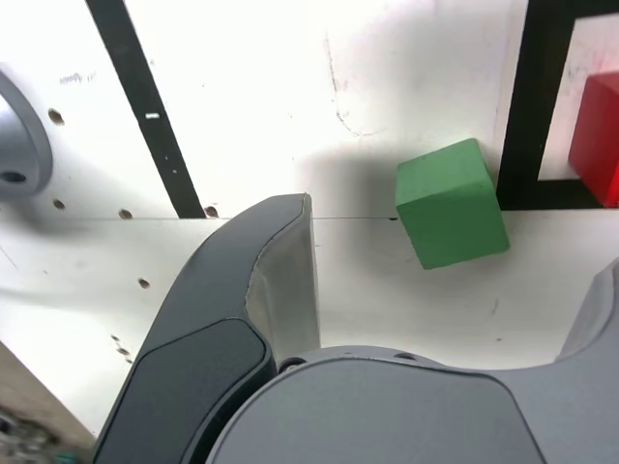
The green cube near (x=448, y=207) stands 4 cm high.
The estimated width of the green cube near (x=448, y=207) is 4 cm.
